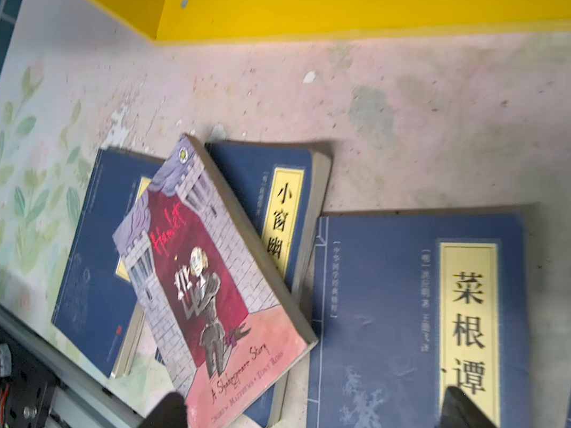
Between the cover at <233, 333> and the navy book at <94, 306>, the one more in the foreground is the cover.
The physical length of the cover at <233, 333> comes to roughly 19 centimeters.
